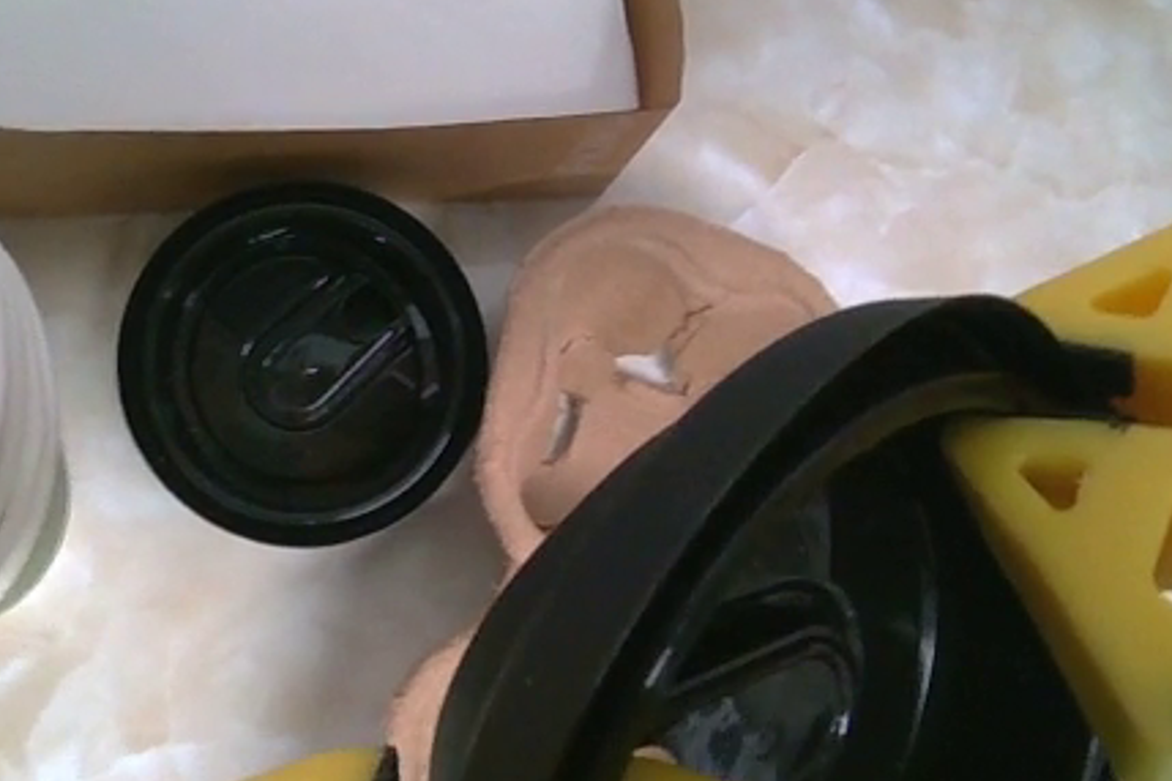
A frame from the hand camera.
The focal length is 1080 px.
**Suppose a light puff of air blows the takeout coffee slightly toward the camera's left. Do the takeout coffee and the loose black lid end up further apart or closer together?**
Further apart

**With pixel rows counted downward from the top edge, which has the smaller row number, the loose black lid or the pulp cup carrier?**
The pulp cup carrier

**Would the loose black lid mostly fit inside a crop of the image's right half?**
Yes

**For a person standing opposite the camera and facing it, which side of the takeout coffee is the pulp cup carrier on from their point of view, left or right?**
Left

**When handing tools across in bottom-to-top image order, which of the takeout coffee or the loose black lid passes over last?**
The takeout coffee

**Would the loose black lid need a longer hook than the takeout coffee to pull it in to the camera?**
No

